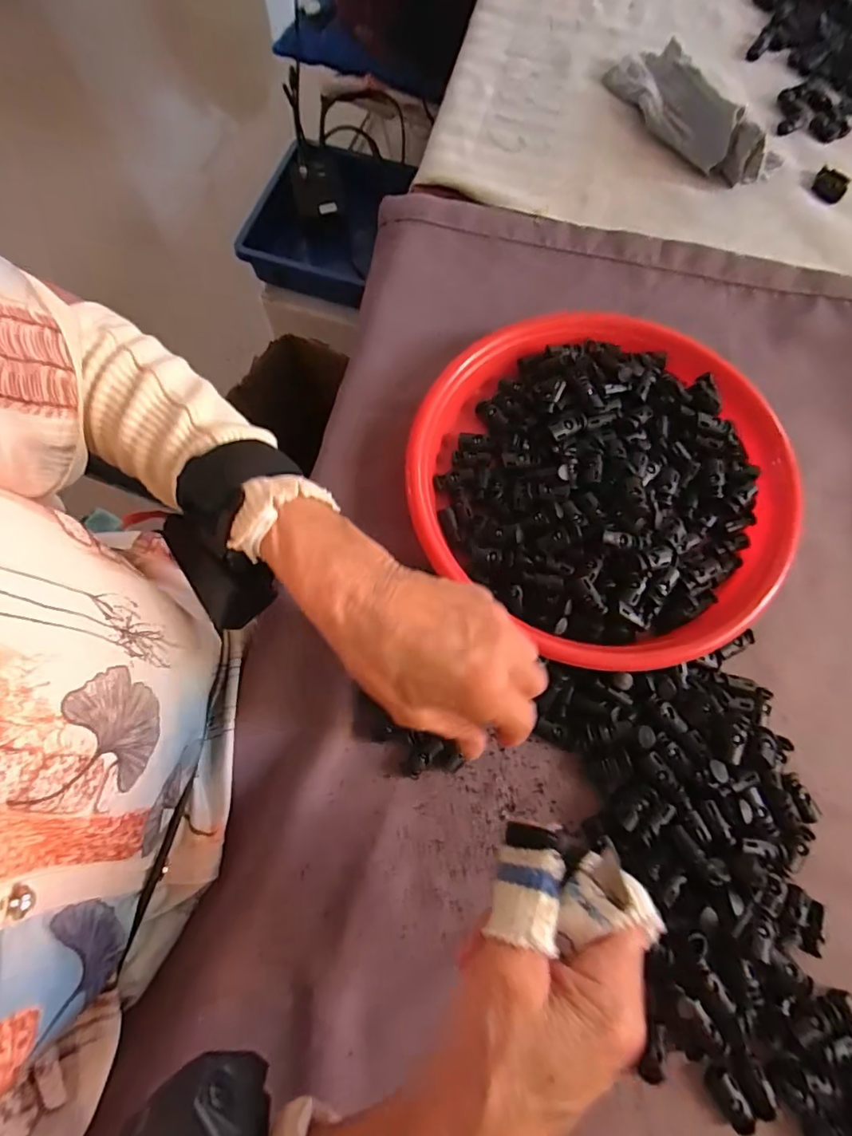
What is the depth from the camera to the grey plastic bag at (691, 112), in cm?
47.2
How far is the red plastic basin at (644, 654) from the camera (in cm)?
36.7
